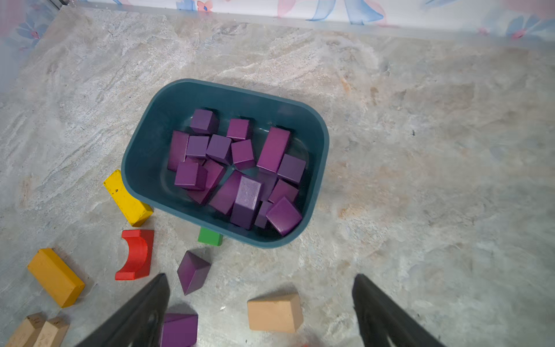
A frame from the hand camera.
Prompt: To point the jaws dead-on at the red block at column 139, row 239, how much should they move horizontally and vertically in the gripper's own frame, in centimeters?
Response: left 17.0 centimeters, then down 10.4 centimeters

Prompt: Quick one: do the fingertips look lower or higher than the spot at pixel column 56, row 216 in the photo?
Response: lower

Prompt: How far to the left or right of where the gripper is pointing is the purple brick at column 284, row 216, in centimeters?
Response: right 2.0 centimeters

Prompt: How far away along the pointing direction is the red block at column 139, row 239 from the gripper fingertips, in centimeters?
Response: 13.5 centimeters

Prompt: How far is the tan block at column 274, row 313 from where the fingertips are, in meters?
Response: 0.155 meters

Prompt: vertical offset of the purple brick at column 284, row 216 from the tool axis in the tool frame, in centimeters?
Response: down 4.7 centimeters

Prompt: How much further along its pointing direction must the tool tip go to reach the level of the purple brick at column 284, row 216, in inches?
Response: 4.3 inches

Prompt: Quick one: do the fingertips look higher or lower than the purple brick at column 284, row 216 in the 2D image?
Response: lower

